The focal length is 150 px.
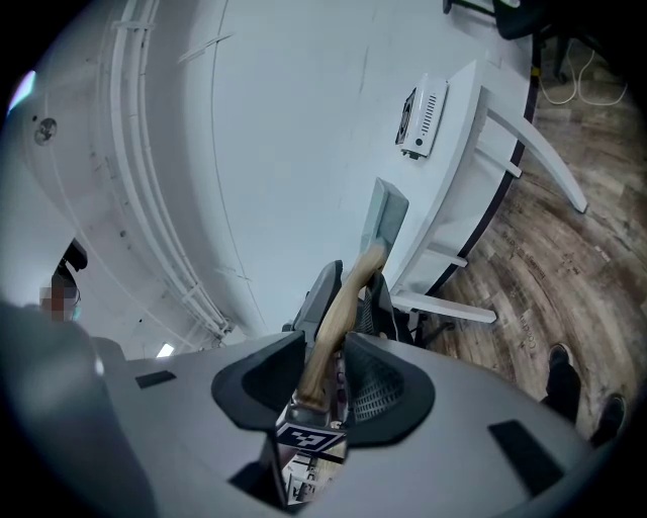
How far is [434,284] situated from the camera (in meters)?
1.263

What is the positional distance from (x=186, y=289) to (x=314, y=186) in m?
2.083

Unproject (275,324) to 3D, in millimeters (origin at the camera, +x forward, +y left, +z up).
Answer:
(2695, 935, -1238)

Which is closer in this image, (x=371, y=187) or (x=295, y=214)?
(x=371, y=187)

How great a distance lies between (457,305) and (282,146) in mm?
1398

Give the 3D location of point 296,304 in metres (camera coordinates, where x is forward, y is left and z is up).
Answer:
(2.015, 0.383, -0.614)

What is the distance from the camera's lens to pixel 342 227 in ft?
3.721

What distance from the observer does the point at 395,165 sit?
775 mm

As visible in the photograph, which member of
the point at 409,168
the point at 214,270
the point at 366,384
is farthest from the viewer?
the point at 214,270

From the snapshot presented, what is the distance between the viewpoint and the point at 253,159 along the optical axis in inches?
37.59

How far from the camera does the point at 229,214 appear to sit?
133.4cm

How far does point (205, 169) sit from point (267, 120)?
2.579 ft

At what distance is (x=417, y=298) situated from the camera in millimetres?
632

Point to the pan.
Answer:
(382, 219)

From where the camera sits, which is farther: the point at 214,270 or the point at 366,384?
the point at 214,270

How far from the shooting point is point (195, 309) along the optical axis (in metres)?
1.809

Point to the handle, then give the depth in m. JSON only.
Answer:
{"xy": [333, 314], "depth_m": 0.111}

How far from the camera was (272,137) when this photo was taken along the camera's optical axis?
2.733ft

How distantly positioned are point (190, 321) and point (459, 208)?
404.3 centimetres
